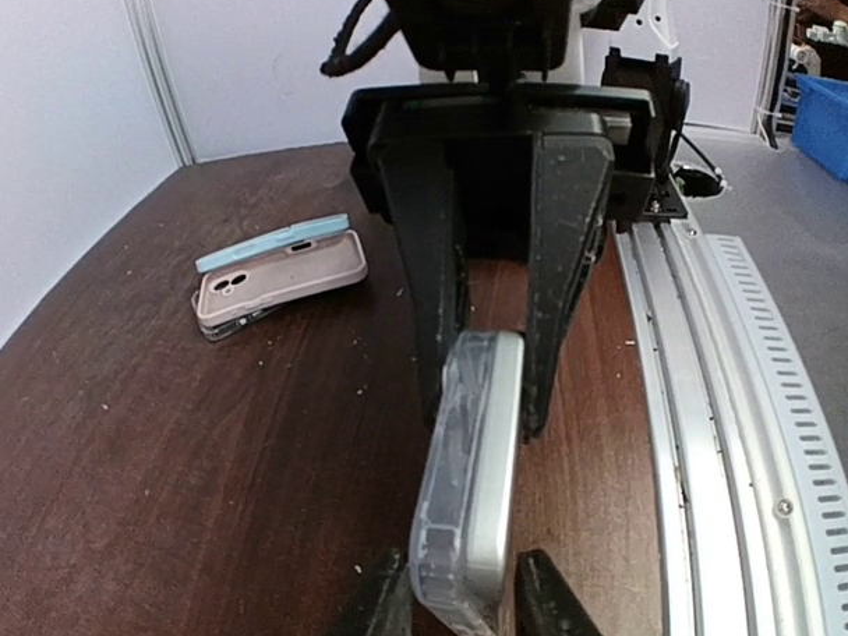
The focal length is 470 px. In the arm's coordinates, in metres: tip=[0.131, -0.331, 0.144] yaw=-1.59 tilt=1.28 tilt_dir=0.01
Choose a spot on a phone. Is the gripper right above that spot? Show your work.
Phone: pixel (308, 268)
Spot straight below the gripper: (463, 570)
Gap right in the image ≈ -0.146 m
Gap up in the image ≈ 0.292 m
Image right, in the arm's axes = (cos(yaw), sin(yaw)) = (cos(-1.59), sin(-1.59)) = (-0.019, -1.000)
Image up, in the arm's axes = (-sin(yaw), cos(yaw)) = (1.000, -0.019)
Move = gap right × image right + gap up × image up = -0.146 × (-0.019, -1.000) + 0.292 × (1.000, -0.019) = (0.295, 0.140) m
New position = tip + move = (0.131, -0.331) + (0.295, 0.140) = (0.426, -0.191) m
Distance to move = √(0.295² + 0.140²) = 0.327 m
Lined up (within 0.02 m)? 0.327 ≥ 0.02, so no
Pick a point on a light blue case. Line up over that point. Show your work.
Light blue case: pixel (329, 226)
Spot straight below the gripper: (463, 570)
Gap right in the image ≈ -0.131 m
Gap up in the image ≈ 0.337 m
Image right, in the arm's axes = (cos(yaw), sin(yaw)) = (cos(-1.59), sin(-1.59)) = (-0.019, -1.000)
Image up, in the arm's axes = (-sin(yaw), cos(yaw)) = (1.000, -0.019)
Move = gap right × image right + gap up × image up = -0.131 × (-0.019, -1.000) + 0.337 × (1.000, -0.019) = (0.339, 0.125) m
New position = tip + move = (0.131, -0.331) + (0.339, 0.125) = (0.470, -0.206) m
Distance to move = √(0.339² + 0.125²) = 0.361 m
Lined up to begin with (within 0.02 m)? 0.361 ≥ 0.02, so no
